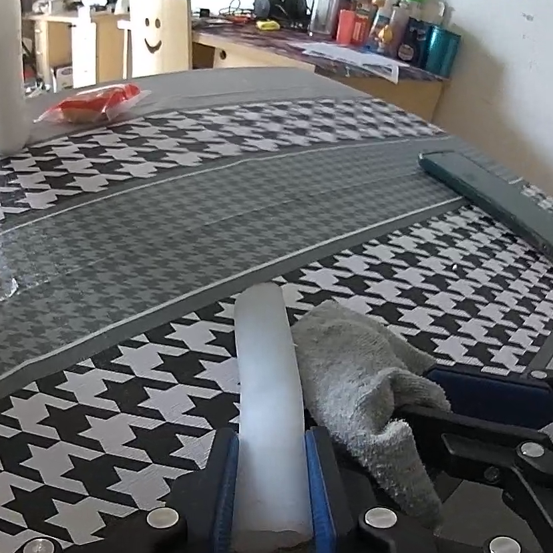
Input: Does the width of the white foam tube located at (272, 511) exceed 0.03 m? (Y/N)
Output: N.
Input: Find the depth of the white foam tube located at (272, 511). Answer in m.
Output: 0.098 m or so.
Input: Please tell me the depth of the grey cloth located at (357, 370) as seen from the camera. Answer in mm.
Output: Depth: 129 mm.
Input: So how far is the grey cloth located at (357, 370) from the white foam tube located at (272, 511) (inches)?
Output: Best guess: 2.1 in.
